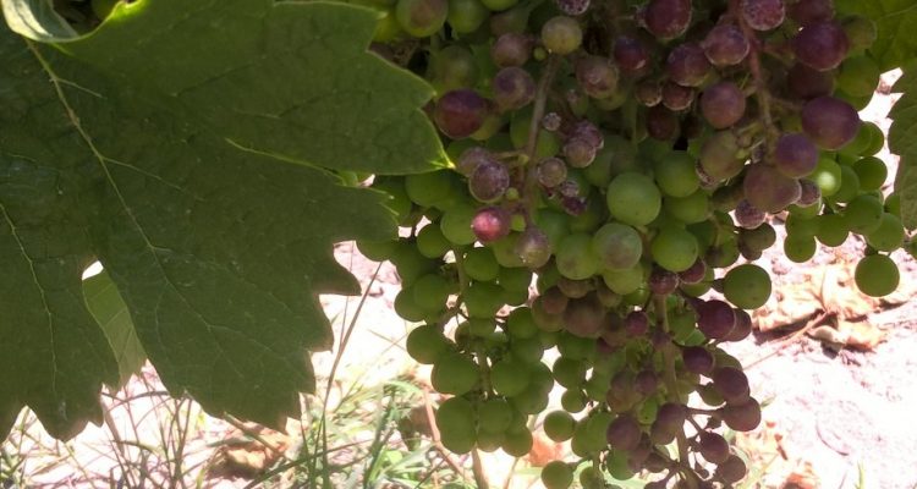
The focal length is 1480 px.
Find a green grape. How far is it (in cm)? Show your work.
Location: (633, 199)
Edge pixels: (610, 183), (658, 214)
Span in pixels = sqrt((658 - 610)^2 + (214 - 183)^2) = 57 px
True span ≈ 1.4 cm
Distance from the camera = focal length * true span / span in pixels = 1480 * 1.4 / 57 = 36.4 cm
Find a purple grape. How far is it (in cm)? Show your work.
Location: (821, 45)
Edge pixels: (792, 48), (849, 43)
Span in pixels = sqrt((849 - 792)^2 + (48 - 43)^2) = 57 px
True span ≈ 1.3 cm
Distance from the camera = focal length * true span / span in pixels = 1480 * 1.3 / 57 = 33.8 cm
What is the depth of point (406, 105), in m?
0.367
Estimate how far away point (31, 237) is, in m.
0.423
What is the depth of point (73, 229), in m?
0.422
